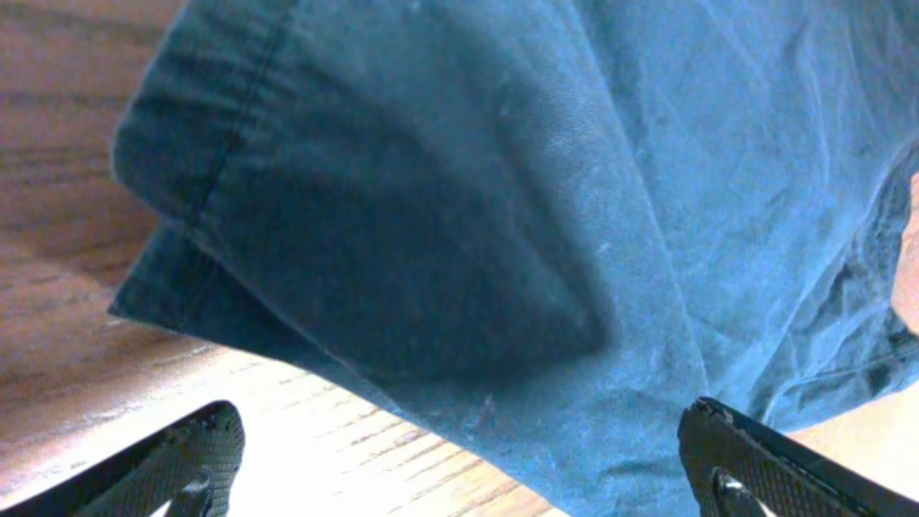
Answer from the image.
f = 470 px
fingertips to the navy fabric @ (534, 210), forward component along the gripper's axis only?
6.3 centimetres
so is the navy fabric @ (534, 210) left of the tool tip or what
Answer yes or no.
No
